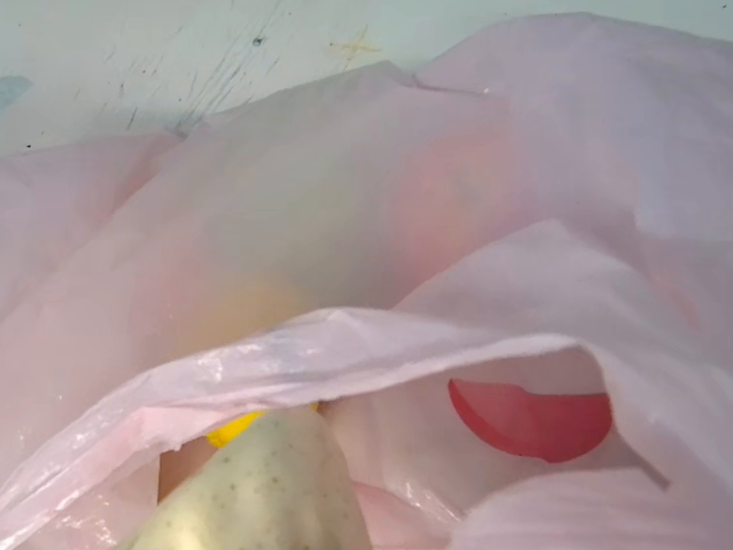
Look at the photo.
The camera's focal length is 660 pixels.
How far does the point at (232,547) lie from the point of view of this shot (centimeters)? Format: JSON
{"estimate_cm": 8.2}

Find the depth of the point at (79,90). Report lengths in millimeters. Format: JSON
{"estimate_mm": 428}

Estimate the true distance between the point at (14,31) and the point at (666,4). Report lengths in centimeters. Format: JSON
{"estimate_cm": 40.8}

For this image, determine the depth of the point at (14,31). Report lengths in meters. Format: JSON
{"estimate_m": 0.471}

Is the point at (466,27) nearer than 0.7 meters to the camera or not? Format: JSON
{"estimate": true}

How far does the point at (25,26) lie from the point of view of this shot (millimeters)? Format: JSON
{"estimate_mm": 471}

